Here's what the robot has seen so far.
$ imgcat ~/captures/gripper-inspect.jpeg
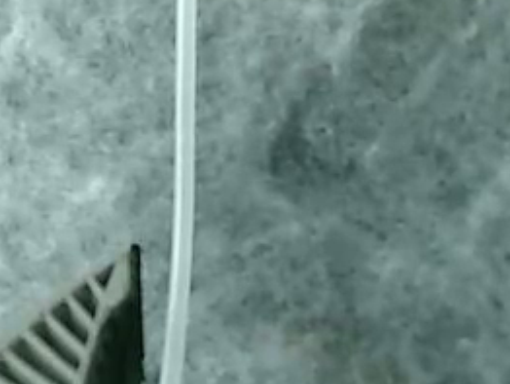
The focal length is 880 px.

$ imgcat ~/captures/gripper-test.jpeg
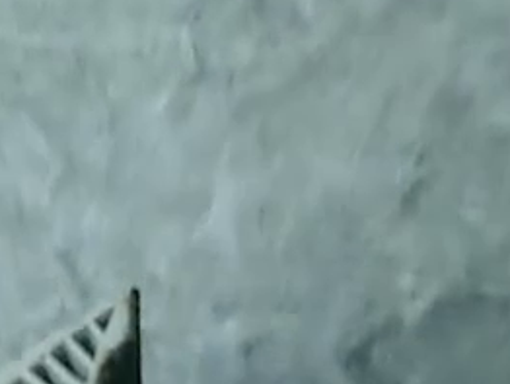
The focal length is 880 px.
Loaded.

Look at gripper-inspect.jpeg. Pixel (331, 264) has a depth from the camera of 129 millimeters.
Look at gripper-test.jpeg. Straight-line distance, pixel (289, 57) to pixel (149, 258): 61 millimeters.
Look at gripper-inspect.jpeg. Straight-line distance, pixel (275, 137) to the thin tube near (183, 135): 14 millimeters.
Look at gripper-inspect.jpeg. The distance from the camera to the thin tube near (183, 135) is 132 millimeters.
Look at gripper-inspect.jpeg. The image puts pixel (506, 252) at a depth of 126 millimeters.
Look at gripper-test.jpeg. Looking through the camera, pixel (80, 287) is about 192 millimeters away.
